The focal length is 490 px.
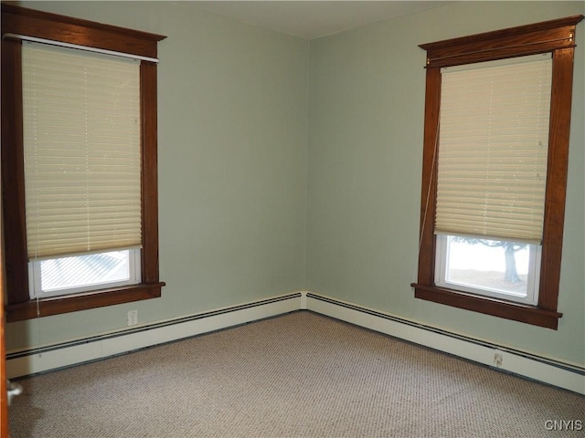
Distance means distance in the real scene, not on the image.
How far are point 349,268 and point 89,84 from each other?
100.0 inches

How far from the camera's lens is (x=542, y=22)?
305 cm

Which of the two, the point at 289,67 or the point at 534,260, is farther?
the point at 289,67

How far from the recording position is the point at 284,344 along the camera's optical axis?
3.81 m

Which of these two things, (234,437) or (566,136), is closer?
(234,437)

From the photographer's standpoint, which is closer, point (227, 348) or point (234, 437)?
point (234, 437)

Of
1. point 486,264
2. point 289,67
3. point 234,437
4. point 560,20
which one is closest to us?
point 234,437

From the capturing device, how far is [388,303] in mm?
4047

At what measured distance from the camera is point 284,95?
4.40 metres

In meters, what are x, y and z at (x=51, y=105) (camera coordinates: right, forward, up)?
(-1.53, 3.10, 0.72)

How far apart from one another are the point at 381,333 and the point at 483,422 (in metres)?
1.40

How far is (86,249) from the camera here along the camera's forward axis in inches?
130

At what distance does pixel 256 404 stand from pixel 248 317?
4.78ft

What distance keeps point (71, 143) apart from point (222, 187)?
1.22 m

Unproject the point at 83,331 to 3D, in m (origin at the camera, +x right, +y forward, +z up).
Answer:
(-1.44, 3.37, -0.78)

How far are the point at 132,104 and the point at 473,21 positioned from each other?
2457mm

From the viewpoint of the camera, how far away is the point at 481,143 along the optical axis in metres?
3.40

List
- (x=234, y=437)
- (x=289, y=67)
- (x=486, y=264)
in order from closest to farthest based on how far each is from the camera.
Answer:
(x=234, y=437) < (x=486, y=264) < (x=289, y=67)

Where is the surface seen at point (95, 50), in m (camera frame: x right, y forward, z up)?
(-1.31, 3.24, 1.12)

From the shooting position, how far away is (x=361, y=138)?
417 centimetres

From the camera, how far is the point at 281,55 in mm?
4336

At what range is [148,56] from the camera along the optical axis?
349 centimetres

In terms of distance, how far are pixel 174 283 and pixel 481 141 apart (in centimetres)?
249
